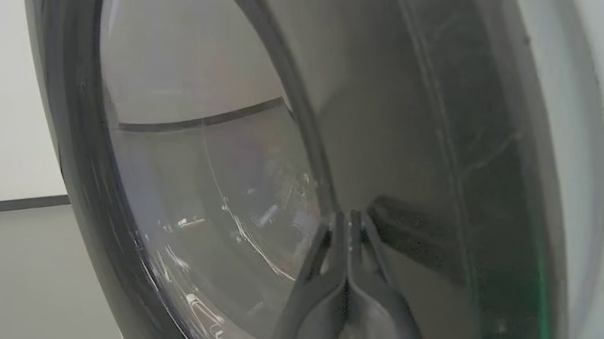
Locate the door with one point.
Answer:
(430, 113)

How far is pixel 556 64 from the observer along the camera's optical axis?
0.397 ft

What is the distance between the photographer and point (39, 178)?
1.468 m

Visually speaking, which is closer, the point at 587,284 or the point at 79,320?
the point at 587,284

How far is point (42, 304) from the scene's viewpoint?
902 millimetres

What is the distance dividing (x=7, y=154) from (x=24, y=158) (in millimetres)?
54

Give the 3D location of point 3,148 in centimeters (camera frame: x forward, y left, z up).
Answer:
(140.7, 103.6, 7.4)

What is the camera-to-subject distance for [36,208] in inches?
58.37

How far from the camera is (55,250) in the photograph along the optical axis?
1.150 meters

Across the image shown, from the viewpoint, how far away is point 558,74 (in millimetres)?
121

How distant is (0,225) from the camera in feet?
4.440

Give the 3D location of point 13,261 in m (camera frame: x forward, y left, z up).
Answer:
(1.098, 0.778, -0.250)

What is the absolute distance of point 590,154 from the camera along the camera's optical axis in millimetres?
122

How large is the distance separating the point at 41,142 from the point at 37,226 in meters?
0.307

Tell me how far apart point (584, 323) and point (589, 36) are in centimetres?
10.2
